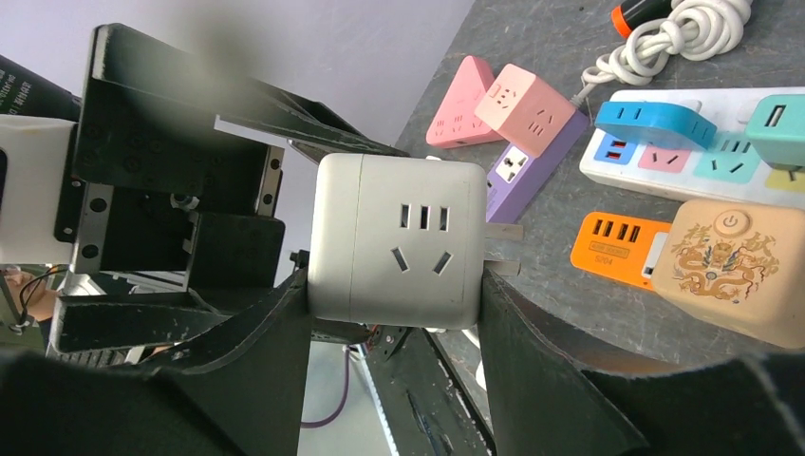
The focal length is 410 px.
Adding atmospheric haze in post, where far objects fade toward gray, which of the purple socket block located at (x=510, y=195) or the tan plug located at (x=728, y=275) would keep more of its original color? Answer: The tan plug
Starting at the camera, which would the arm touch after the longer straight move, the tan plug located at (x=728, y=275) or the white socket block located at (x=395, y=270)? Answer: The tan plug
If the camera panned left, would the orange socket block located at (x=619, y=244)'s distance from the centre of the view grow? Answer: Yes
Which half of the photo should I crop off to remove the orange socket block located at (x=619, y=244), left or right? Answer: Right
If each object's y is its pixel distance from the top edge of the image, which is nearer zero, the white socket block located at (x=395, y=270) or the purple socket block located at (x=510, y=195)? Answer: The purple socket block
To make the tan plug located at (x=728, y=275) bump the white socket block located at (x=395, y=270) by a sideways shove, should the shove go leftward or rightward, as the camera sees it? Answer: Leftward
